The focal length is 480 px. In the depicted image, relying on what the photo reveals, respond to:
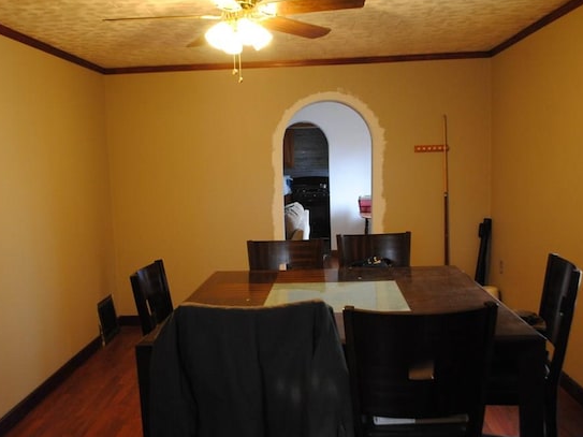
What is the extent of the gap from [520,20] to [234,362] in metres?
2.88

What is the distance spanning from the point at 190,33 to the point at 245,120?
114 cm

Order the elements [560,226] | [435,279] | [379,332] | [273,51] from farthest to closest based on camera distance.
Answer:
[273,51]
[560,226]
[435,279]
[379,332]

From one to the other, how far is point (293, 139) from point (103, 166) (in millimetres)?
4482

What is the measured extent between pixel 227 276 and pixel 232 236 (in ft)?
5.18

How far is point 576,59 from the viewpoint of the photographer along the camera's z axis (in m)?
2.71

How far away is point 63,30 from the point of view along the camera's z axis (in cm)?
294

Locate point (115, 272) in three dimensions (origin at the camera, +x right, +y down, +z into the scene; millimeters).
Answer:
(-1568, 478, 4295)

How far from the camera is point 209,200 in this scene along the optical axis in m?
4.22

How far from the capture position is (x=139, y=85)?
4.14m

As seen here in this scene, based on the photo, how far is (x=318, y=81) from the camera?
4.06 meters

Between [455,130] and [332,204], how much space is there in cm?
359

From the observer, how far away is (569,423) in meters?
2.59

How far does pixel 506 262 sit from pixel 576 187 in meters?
1.17

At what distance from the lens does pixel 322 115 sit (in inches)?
289

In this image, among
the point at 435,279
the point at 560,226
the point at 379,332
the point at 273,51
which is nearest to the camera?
the point at 379,332

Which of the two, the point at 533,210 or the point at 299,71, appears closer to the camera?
the point at 533,210

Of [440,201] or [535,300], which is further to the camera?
[440,201]

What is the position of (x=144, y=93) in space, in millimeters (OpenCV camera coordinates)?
(-1273, -1078, 4146)

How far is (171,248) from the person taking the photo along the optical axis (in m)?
4.27

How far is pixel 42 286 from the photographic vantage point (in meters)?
3.16

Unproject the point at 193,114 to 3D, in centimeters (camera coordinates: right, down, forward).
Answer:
(-85, -90, 415)

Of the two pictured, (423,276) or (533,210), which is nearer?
(423,276)
